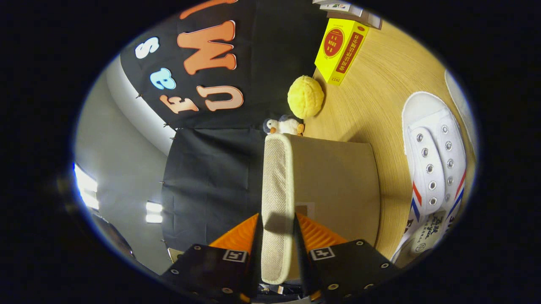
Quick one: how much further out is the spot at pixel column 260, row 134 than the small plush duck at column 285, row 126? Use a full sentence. The extra depth of the spot at pixel column 260, row 134 over the small plush duck at column 285, row 126 is 0.555 m.
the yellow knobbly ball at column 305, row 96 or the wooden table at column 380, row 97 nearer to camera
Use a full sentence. Out of the yellow knobbly ball at column 305, row 96 and the wooden table at column 380, row 97, closest to the camera is the wooden table.
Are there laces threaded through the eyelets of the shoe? No, the visible eyelets are empty, with no laces in them.
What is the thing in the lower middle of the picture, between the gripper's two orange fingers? It is a beige, box-like object with a woven-looking surface.
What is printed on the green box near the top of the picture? The box is yellow, not green; it has a red emblem and dark writing.
